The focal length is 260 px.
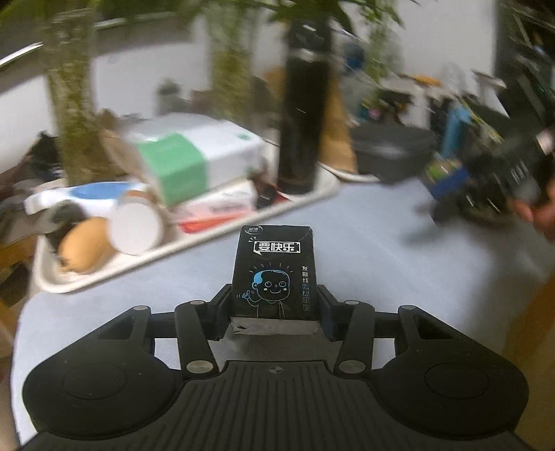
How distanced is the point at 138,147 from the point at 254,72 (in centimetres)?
23.1

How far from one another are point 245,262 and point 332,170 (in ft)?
1.01

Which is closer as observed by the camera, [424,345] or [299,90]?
[424,345]

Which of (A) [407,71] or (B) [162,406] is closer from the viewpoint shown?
(B) [162,406]

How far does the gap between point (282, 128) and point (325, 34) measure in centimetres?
14.1

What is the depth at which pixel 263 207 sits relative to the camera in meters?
0.31

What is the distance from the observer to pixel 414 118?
1.740 ft

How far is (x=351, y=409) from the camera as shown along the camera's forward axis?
45 mm

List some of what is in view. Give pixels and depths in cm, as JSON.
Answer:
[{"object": "black tissue pack", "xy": [274, 274], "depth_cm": 14.0}, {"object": "cream tray", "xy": [194, 243], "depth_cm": 26.6}, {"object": "pale blue worktop", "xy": [364, 263], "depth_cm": 25.9}]

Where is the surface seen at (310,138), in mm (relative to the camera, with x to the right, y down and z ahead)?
(47, -123, 324)

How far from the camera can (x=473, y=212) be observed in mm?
344

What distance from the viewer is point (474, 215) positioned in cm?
34.7

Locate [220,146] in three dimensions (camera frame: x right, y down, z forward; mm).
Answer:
(-61, -94, 272)

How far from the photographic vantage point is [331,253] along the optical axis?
26.9 centimetres

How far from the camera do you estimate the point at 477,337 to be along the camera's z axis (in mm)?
176

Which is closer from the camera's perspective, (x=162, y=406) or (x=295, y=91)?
(x=162, y=406)

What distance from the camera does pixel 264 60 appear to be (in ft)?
2.67

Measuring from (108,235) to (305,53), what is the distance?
0.966 feet
